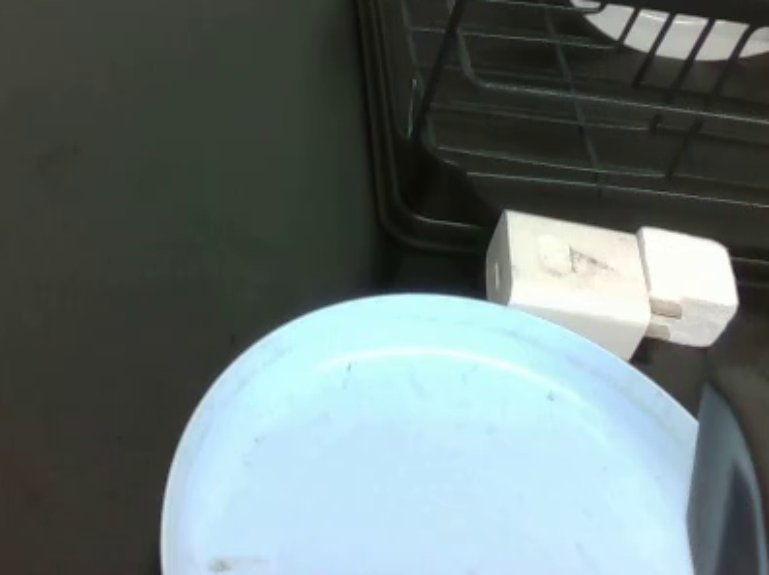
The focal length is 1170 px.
**The white charger at pixel (620, 287) length, in millimetres?**
93mm

**Find the real distance, not the image one, between the plate at pixel (401, 450) and the white charger at pixel (620, 287). I need it in millimetres.**
107mm

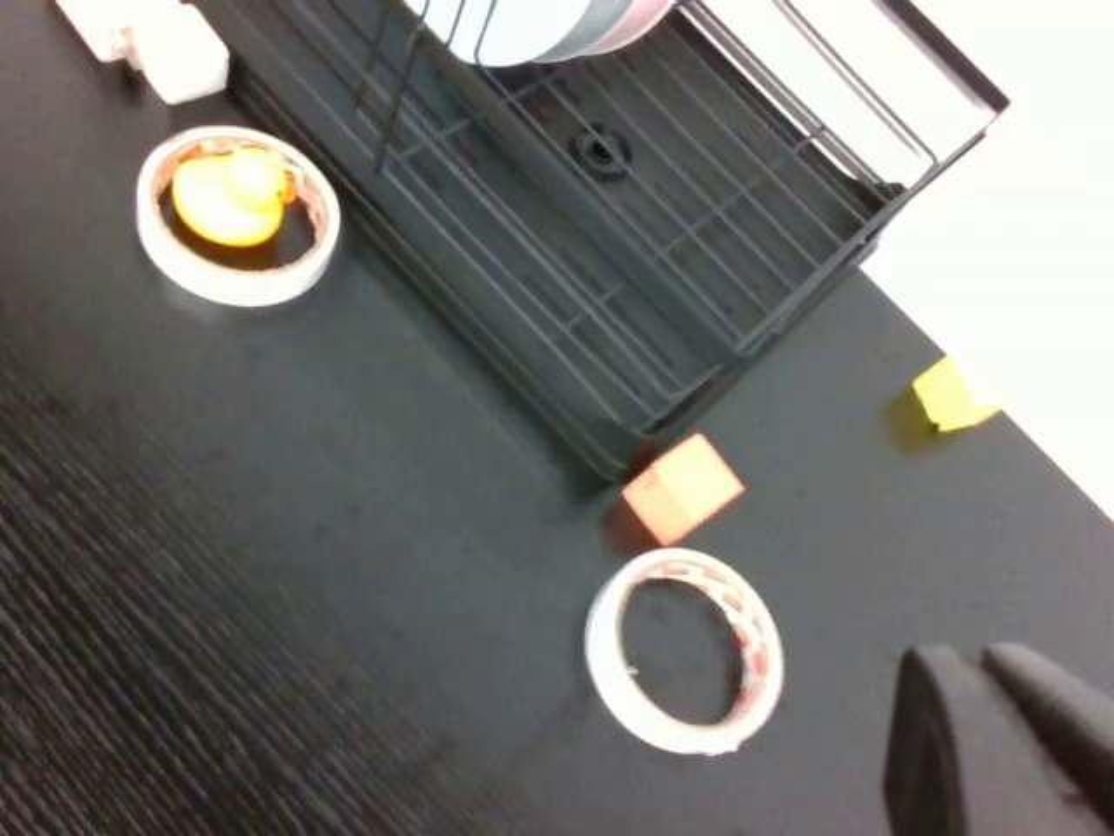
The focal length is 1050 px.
**Find the real distance, not the image one, between the tape roll at pixel (667, 565) and the rack at pixel (566, 225). I need it in millimetres.**
197mm

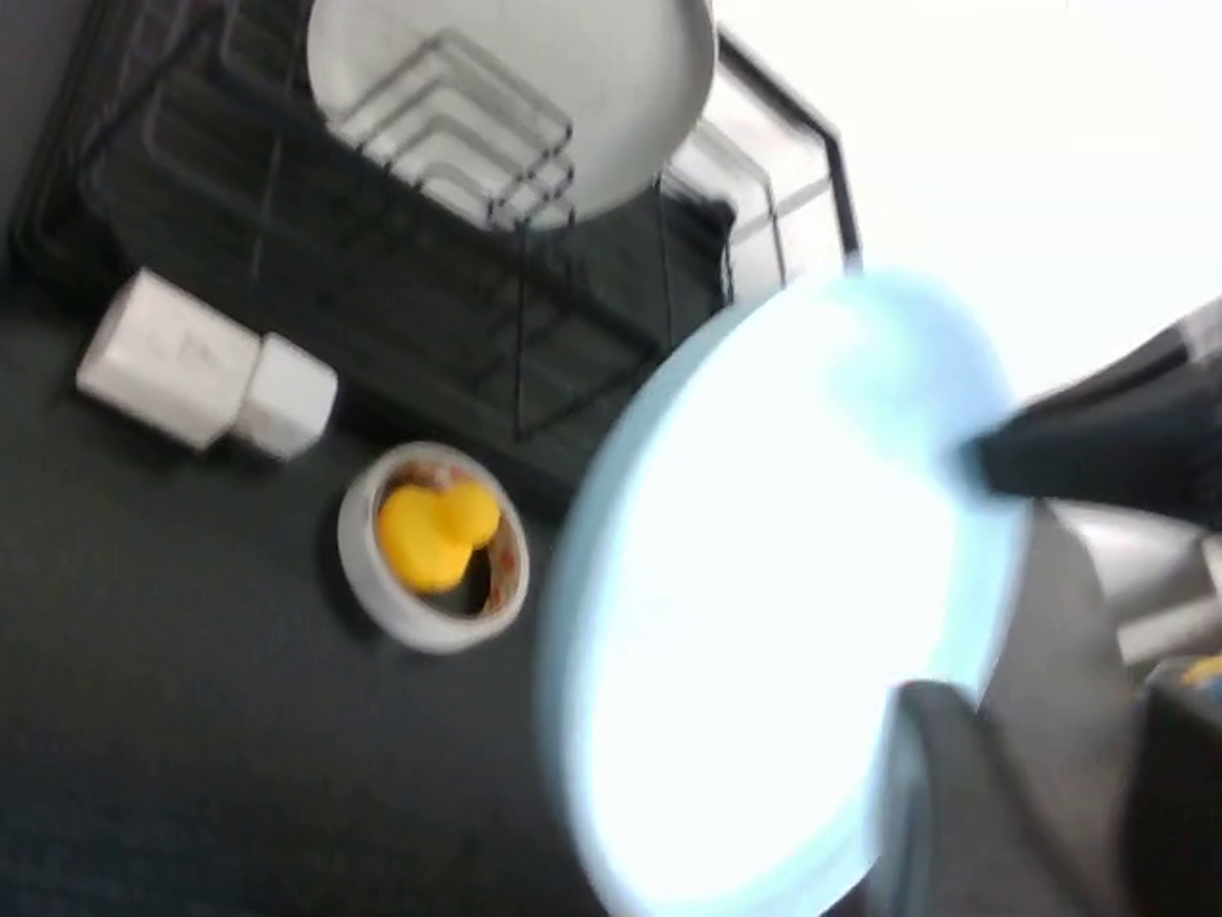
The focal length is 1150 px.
**Find the real distance, not the image one, between the white charger at pixel (167, 362) and the plate at pixel (455, 94). I need it in millimetres.**
234mm

